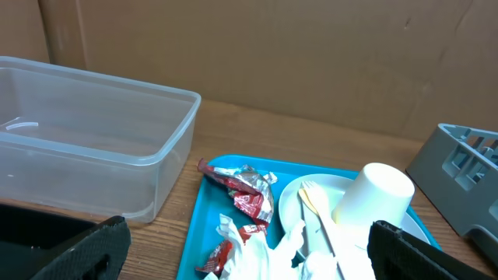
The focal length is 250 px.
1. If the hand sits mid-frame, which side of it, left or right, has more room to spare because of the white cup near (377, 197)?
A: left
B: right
A
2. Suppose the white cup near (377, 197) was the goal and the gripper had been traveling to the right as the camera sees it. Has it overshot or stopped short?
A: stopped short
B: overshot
A
